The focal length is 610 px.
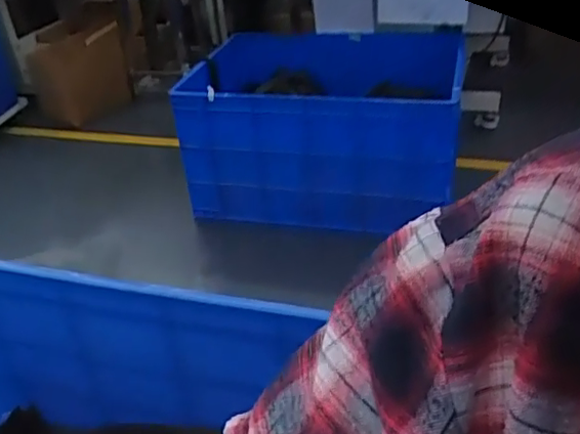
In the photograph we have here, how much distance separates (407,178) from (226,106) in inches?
21.54

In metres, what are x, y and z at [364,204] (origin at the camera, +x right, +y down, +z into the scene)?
(0.215, -0.037, 1.767)

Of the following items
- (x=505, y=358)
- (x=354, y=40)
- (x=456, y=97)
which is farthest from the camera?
(x=354, y=40)

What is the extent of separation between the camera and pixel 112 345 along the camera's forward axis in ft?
3.64

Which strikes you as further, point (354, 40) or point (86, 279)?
point (354, 40)

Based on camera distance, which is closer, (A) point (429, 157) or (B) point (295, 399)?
(B) point (295, 399)

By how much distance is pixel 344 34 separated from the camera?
6.193ft

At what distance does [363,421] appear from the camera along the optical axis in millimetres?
228

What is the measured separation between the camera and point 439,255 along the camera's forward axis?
22.3 centimetres

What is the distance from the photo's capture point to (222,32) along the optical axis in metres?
2.36

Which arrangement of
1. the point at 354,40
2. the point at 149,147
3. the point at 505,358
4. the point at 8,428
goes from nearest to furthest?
the point at 505,358 < the point at 8,428 < the point at 354,40 < the point at 149,147

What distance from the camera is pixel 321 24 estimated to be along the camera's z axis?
1.86 metres

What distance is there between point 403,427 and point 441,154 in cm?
158.7

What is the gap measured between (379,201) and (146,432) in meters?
0.92

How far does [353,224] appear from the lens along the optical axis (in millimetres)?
1834

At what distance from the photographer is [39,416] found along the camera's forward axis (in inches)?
50.16

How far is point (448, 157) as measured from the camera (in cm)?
174.0

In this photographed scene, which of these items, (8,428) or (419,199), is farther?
(419,199)

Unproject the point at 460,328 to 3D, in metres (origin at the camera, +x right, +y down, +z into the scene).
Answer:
(0.055, 0.036, 0.198)

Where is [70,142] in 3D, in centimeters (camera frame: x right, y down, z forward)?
(-91.6, -31.0, 253.9)

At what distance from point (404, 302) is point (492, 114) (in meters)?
2.05

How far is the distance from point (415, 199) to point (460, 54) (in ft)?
1.38

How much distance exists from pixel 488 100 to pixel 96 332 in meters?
1.58
